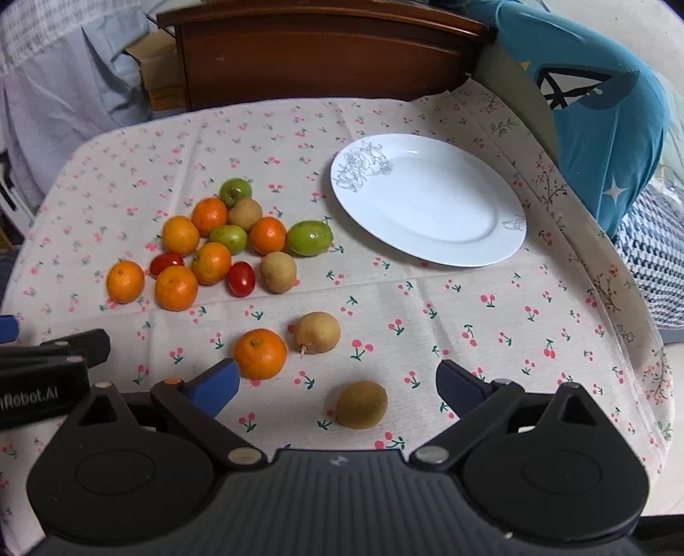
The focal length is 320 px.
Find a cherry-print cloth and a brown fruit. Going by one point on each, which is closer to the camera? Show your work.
Cherry-print cloth: at (470, 325), depth ≈ 22.7 cm
Brown fruit: at (317, 332), depth ≈ 19.1 cm
Comparison: 19.1 < 22.7
Closer: brown fruit
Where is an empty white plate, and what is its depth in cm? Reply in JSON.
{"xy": [428, 201], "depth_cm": 30.0}
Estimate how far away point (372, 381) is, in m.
0.199
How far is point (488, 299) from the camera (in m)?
0.243
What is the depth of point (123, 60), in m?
0.406
